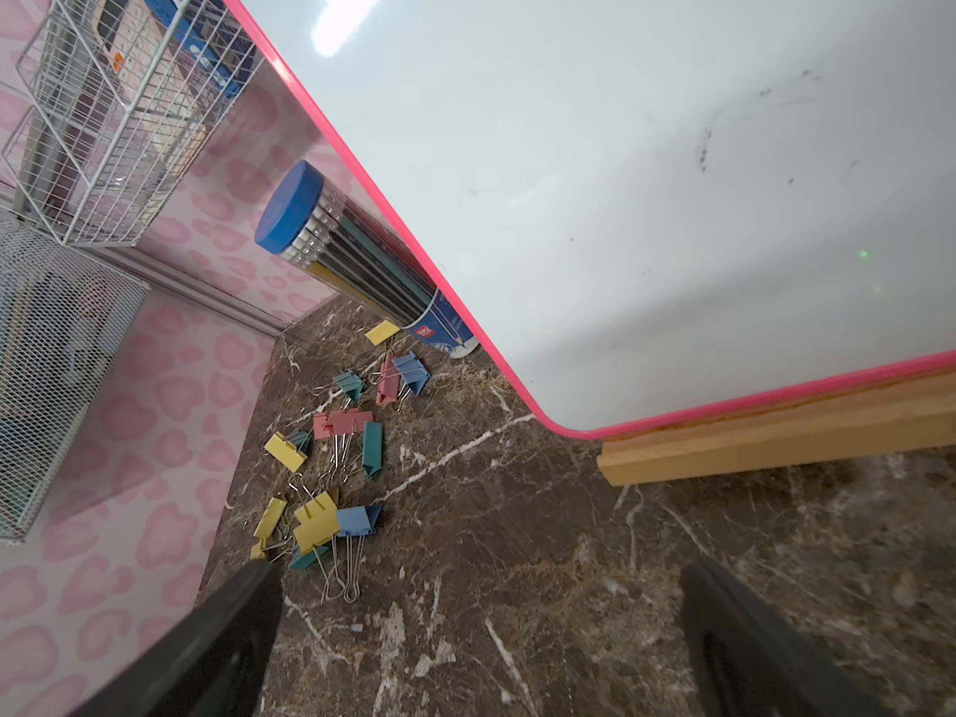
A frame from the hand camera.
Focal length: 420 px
The depth of the blue binder clip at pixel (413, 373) relative to the blue lid, from the camera's perspective: farther.
The answer for where the blue binder clip is vertically in the image relative to the blue lid is down.
The blue lid is out of line with the gripper, and to fix that it must be moved in the image to the right.
To avoid the blue binder clip, the gripper should sidestep right.
